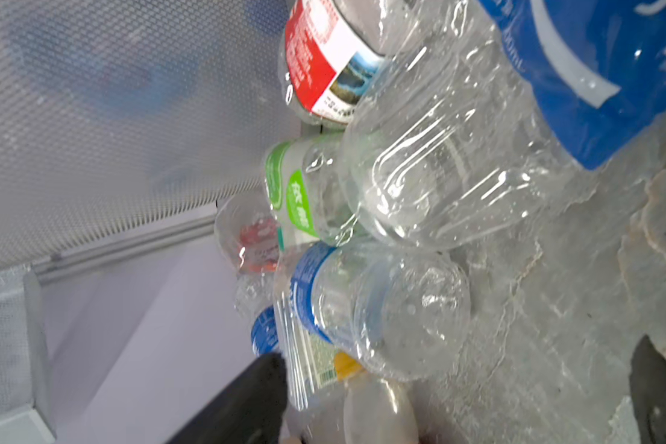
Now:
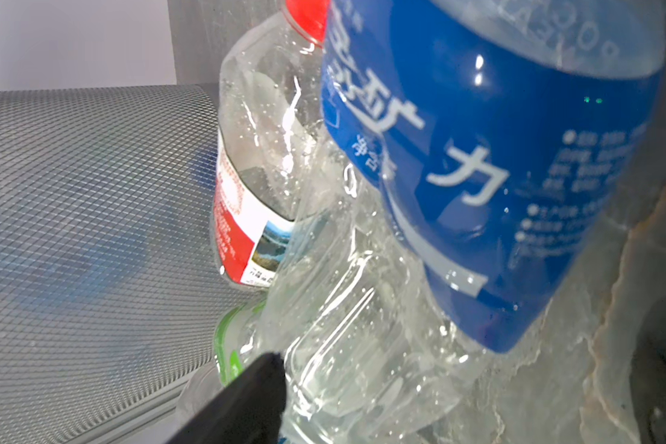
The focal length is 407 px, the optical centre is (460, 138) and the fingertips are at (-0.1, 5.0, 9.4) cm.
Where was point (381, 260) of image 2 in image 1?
[482, 88]
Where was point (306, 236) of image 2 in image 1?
[399, 67]
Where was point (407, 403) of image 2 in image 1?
[482, 210]
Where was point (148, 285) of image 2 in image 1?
[203, 109]
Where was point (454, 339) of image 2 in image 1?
[547, 155]
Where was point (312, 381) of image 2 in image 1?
[395, 188]
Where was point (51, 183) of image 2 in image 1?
out of view
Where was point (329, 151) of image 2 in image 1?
out of view
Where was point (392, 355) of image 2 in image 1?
[476, 171]
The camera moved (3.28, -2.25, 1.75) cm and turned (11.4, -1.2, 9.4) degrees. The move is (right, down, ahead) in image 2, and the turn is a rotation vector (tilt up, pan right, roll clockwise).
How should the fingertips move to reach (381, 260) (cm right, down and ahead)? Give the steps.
In image 1: (482, 88)
Lens distortion: small
With the camera's turn undone = (482, 88) rotated by (-11.4, 1.2, -9.4) degrees = (489, 165)
Shift in x = 489 - 381 = 108 px
Pixels from centre = 489 - 460 = 29 px
Depth = (focal length · move right - pixels from centre · move ahead) / shift = (407 · 3.28 - 29 · 1.75) / 108 = (1334.96 - 50.75) / 108 = 1284.21 / 108 = 11.9 cm
Right of the camera ≈ -2.3 cm
Down from the camera ≈ 3.3 cm
From the fingertips = (right, down, depth) - fingertips = (-2.3, 3.3, 11.9) - (-0.1, 5.0, 9.4) = (-2.2, -1.7, 2.5) cm
Is that point where the fingertips would close? no
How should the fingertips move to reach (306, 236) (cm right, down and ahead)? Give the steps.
In image 1: (399, 67)
Lens distortion: small
With the camera's turn undone = (399, 67) rotated by (-11.4, 1.2, -9.4) degrees = (404, 158)
Shift in x = 404 - 306 = 98 px
Pixels from centre = 404 - 460 = -56 px
Depth = (focal length · move right - pixels from centre · move ahead) / shift = (407 · 3.28 - (-56) · 1.75) / 98 = (1334.96 - (-98)) / 98 = 1432.96 / 98 = 14.6 cm
Right of the camera ≈ -5.5 cm
Down from the camera ≈ 3.3 cm
From the fingertips = (right, down, depth) - fingertips = (-5.5, 3.3, 14.6) - (-0.1, 5.0, 9.4) = (-5.4, -1.7, 5.2) cm
Is that point where the fingertips would close? no
